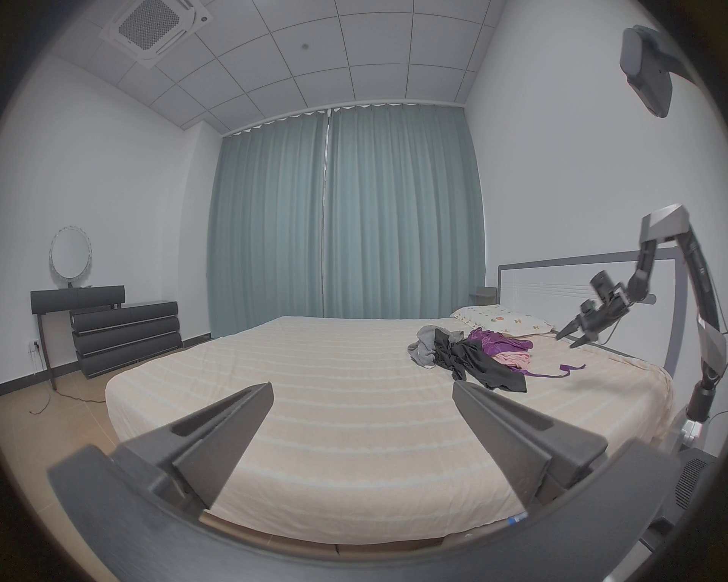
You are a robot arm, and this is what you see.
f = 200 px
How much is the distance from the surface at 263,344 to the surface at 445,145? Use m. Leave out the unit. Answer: 2.52
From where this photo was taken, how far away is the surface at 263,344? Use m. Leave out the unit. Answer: 0.93
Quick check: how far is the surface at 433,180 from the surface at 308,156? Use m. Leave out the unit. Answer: 1.42
